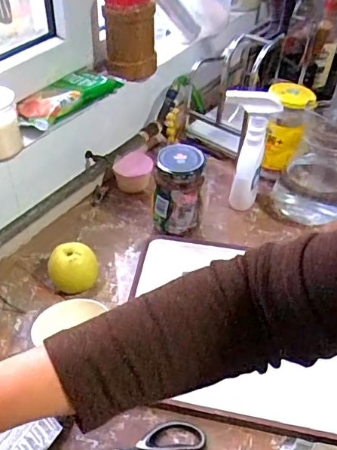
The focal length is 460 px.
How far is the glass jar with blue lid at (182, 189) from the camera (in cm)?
79.8
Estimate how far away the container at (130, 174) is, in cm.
92.5
